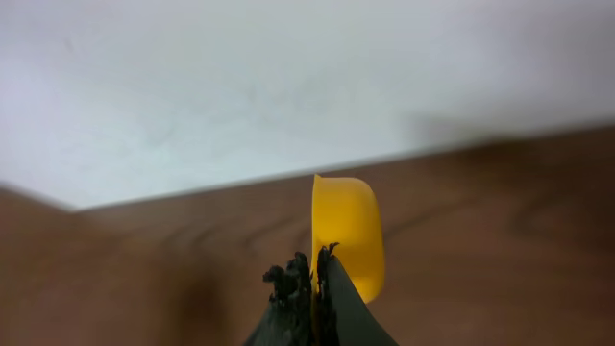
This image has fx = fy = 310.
deeper object, the surface at [479, 133] vs the surface at [323, 24]: surface at [479, 133]
distance from the surface at [323, 24] to the surface at [547, 265] (inches): 10.7
distance the surface at [483, 332] to the surface at [115, 333] (inches): 21.1
farther object (the surface at [115, 333] | the surface at [192, 119]): surface at [115, 333]
